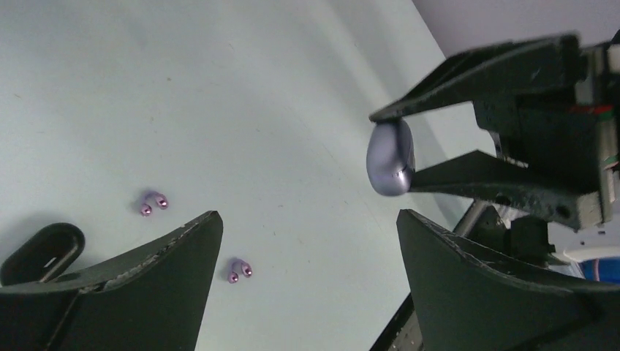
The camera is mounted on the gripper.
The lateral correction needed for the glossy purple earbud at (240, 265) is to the left.
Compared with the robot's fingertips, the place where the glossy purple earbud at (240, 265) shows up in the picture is lower.
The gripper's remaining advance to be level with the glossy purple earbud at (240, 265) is 3.1 inches.
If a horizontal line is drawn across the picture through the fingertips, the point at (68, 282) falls below it.
